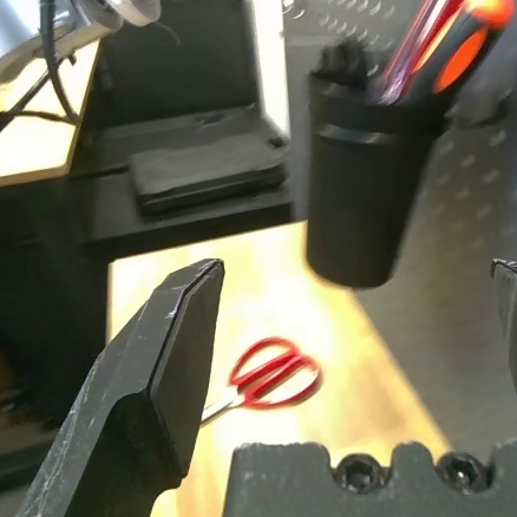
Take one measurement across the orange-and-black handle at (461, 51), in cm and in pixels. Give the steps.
Real span ~ 2.7 cm
Edge pixels: (437, 32), (477, 64)
Span in pixels = sqrt((477 - 437)**2 + (64 - 32)**2) = 51 px
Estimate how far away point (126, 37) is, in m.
1.345
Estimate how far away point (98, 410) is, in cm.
7.3
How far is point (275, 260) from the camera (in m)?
0.664
